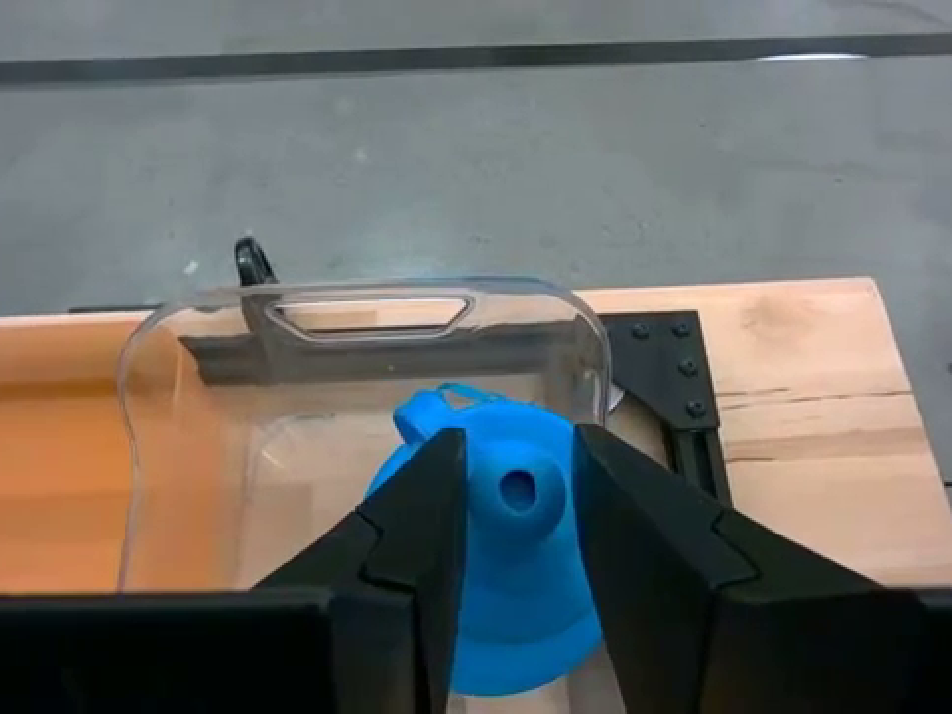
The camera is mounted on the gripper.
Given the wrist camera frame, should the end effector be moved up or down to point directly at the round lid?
Down.

